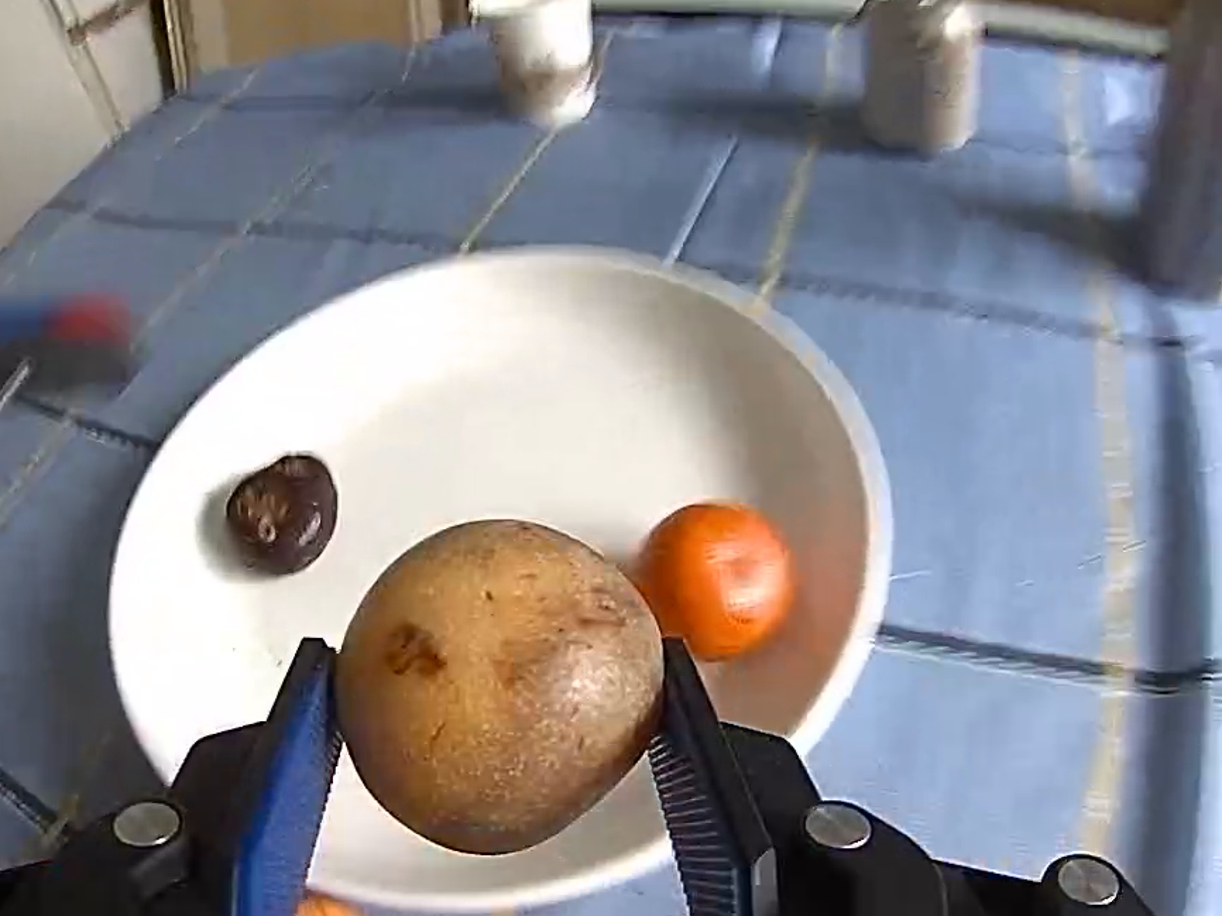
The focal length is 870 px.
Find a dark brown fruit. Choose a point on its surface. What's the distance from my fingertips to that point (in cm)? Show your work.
Where the fingertips would meet: at (504, 681), depth ≈ 12.9 cm
Dark brown fruit: at (282, 507), depth ≈ 29.8 cm
Ahead = object depth - fingertip depth = 29.8 - 12.9 = 16.9 cm
Right of the fingertips ≈ -7.6 cm
Down from the fingertips ≈ -1.4 cm
Straight-line distance = sqrt(ahead^2 + right^2 + down^2) = sqrt(16.9^2 + (-7.6)^2 + (-1.4)^2) = 18.6 cm
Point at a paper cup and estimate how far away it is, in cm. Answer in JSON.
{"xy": [534, 10], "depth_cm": 46.1}
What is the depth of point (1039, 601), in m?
0.24
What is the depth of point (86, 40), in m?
1.38
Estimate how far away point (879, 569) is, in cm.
22.8
